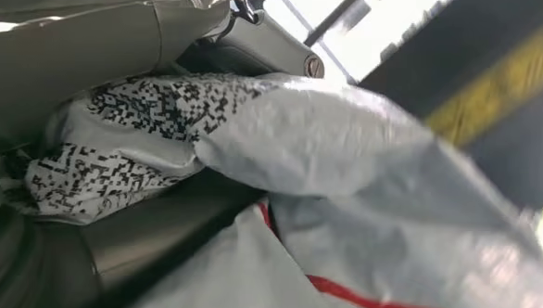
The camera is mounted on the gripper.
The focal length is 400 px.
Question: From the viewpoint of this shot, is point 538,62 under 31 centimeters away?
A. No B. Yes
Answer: B

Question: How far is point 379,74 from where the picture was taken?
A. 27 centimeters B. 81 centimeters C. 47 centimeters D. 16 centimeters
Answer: A

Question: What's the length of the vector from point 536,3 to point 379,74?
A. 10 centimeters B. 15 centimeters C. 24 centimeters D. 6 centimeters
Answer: A

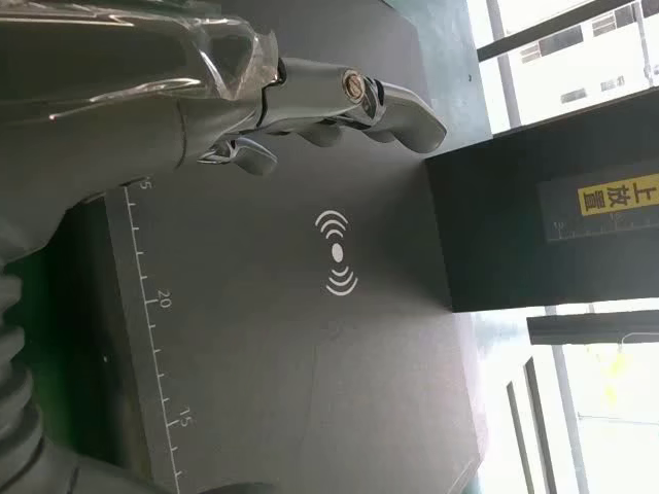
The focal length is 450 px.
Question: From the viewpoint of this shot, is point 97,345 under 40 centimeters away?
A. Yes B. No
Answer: A

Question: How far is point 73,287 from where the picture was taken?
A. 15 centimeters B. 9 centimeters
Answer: A

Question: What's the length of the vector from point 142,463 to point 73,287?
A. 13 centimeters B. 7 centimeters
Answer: B

